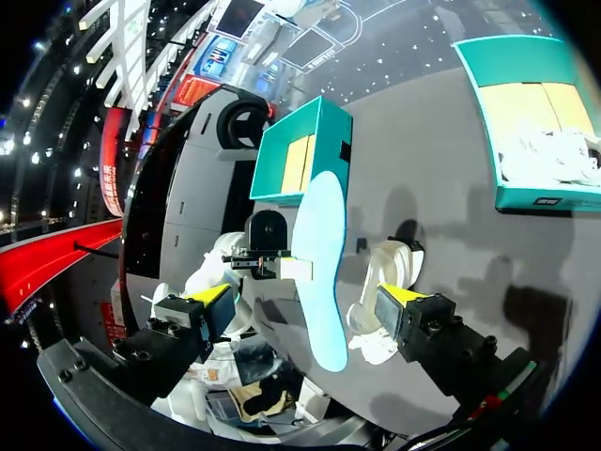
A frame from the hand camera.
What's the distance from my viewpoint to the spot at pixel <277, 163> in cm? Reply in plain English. I'd estimate 83 cm.
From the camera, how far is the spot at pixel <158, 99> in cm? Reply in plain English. The depth is 439 cm.
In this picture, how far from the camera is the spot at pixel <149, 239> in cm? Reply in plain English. The spot at pixel <149, 239> sits about 198 cm away.
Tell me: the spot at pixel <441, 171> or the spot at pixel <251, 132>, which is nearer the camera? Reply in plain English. the spot at pixel <441, 171>
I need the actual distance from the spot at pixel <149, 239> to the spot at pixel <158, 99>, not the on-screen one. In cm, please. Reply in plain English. It comes to 563 cm.
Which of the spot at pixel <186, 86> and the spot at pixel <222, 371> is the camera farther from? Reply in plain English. the spot at pixel <186, 86>
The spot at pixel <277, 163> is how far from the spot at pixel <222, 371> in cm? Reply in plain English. Estimated: 145 cm.
